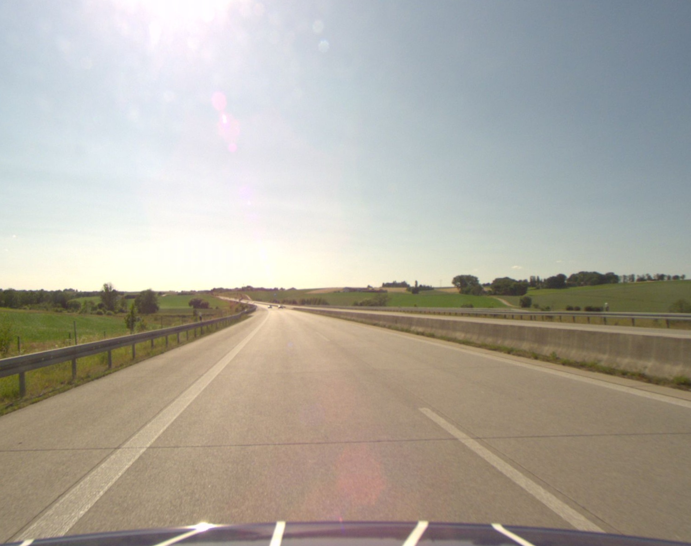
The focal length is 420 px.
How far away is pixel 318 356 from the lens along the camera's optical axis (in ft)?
43.3

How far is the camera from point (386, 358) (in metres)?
12.6

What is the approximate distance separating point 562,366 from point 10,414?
11408 mm

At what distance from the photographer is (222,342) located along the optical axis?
19.1 metres

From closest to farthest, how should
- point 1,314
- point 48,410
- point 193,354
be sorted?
point 48,410
point 193,354
point 1,314

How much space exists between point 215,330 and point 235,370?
659 inches

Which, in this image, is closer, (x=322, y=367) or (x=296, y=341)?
(x=322, y=367)

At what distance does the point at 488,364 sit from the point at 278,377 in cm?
550

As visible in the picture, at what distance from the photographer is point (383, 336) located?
2077cm

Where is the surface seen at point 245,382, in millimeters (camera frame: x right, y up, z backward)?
(-2234, -2401, -8826)

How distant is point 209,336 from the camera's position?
23.1 meters

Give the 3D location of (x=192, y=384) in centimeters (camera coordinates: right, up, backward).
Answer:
(-341, -244, -868)

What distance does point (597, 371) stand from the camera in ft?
31.4

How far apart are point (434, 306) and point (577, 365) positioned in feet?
162

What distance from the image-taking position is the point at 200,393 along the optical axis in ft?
25.2

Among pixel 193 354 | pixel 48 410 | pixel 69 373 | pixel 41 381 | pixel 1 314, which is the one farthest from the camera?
pixel 1 314

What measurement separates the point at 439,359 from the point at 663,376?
16.6 feet

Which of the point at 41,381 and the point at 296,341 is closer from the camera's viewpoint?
the point at 41,381

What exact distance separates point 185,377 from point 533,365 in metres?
8.54

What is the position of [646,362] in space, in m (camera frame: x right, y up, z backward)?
(5.42, -1.70, -8.61)

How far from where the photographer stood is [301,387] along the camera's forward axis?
831 centimetres

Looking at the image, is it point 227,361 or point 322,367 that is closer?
point 322,367

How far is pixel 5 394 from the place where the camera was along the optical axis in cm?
700
